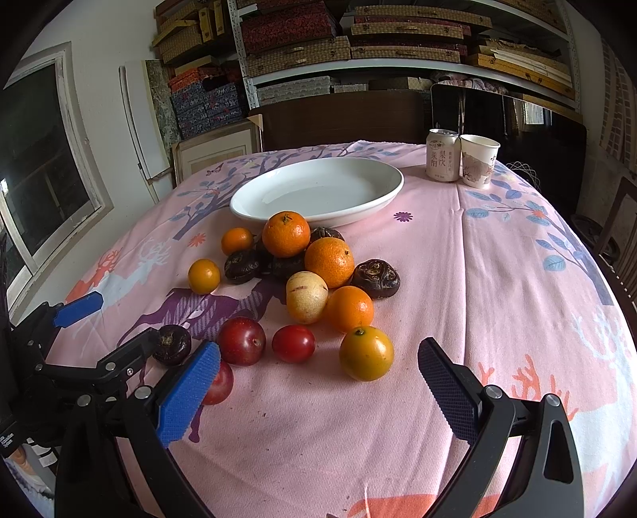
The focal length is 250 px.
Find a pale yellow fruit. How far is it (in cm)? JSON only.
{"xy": [306, 290], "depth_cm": 18.2}
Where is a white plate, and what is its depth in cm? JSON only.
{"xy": [337, 191], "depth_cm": 37.0}
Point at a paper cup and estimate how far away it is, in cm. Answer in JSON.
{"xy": [478, 150], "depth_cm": 29.4}
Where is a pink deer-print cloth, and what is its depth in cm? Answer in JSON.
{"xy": [498, 277], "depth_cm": 19.9}
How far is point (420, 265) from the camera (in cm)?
23.5
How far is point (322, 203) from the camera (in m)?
0.345
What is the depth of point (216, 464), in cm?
11.8
